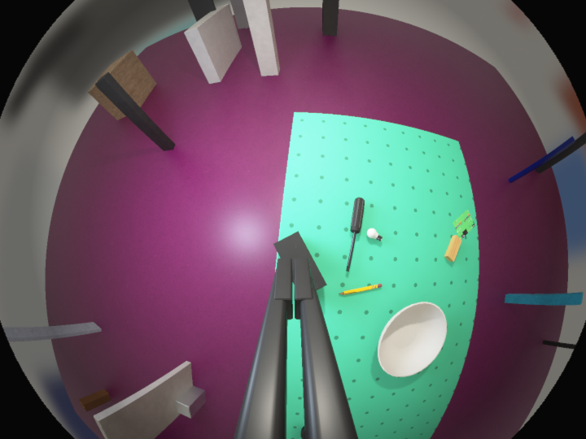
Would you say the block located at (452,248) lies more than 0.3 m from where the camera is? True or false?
true

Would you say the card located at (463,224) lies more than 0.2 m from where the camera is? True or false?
true

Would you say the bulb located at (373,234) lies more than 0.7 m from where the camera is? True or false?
false

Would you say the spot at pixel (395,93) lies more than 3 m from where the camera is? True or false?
false

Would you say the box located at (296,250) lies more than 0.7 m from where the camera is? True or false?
false

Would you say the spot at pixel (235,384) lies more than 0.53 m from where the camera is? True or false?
true

